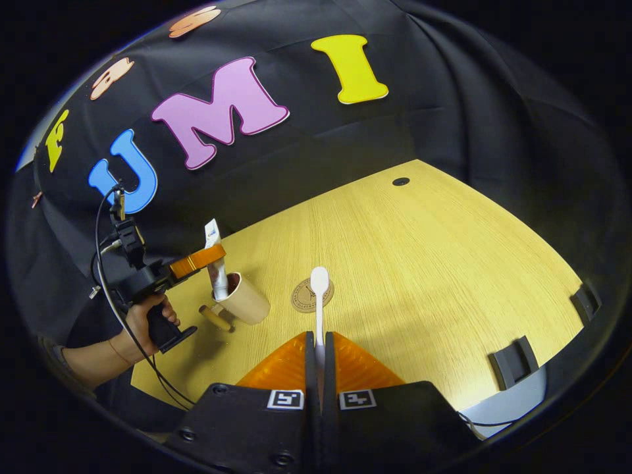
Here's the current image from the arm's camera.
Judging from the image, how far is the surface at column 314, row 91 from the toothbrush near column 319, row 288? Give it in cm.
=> Around 62.1 cm.
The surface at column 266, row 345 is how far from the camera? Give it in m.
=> Around 0.331 m.
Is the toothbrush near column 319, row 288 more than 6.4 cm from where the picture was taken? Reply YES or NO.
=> YES.
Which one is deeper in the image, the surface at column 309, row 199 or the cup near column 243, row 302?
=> The surface at column 309, row 199.
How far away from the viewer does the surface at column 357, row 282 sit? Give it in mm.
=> Around 370 mm.
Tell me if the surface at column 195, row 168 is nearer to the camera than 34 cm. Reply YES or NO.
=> NO.
